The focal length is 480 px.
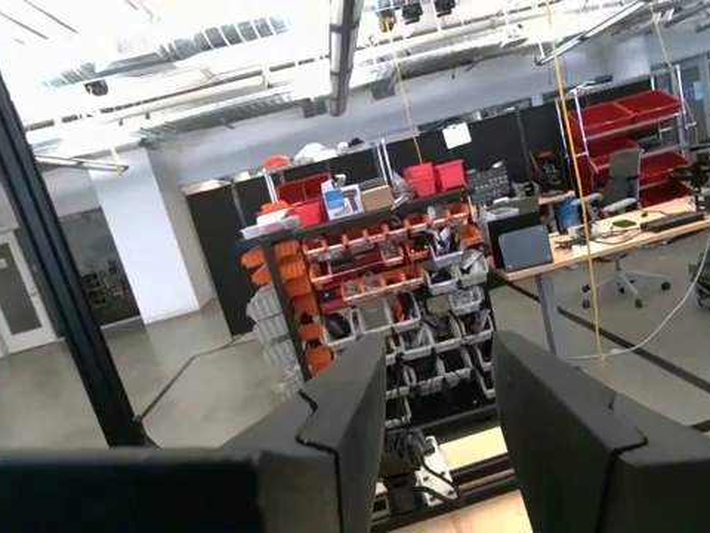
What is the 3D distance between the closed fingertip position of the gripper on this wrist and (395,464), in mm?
690

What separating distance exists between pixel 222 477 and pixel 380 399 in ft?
0.189

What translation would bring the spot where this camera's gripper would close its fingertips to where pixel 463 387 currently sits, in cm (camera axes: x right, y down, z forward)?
(55.3, 61.3, 235.0)

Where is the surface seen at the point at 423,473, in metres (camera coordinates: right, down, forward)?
(0.115, 0.343, 0.781)

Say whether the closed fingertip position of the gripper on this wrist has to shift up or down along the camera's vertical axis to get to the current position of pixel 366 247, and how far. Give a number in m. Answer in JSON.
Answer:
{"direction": "up", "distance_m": 0.111}

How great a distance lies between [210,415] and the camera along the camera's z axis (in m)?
3.475

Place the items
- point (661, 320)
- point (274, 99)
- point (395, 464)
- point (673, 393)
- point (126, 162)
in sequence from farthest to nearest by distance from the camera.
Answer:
point (126, 162) > point (274, 99) > point (661, 320) > point (673, 393) > point (395, 464)

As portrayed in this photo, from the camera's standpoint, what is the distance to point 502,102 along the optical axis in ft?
16.719

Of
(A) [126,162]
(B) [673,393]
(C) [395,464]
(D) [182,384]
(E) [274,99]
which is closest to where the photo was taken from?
(C) [395,464]

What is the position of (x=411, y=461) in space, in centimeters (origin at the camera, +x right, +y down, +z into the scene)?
(9.1, 30.8, 74.6)

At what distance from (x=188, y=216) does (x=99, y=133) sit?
117.2 centimetres

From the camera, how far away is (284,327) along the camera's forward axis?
9.373ft

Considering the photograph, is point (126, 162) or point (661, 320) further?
point (126, 162)

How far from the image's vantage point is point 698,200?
8.027 feet

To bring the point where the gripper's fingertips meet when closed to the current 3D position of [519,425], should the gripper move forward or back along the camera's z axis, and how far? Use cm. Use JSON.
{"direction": "back", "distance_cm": 2.3}

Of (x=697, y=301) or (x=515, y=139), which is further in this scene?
(x=515, y=139)

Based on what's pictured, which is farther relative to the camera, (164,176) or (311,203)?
(164,176)

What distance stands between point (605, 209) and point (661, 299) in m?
0.879

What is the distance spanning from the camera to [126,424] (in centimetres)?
69.4

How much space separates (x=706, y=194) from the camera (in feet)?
8.025

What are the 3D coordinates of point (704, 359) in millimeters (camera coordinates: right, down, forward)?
(1944, 515, 2483)

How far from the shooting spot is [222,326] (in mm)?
5463

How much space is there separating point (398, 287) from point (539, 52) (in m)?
3.970

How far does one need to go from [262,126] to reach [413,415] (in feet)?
12.588

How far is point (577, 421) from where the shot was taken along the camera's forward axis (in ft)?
0.208

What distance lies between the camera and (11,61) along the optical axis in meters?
3.644

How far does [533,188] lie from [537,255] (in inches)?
106.96
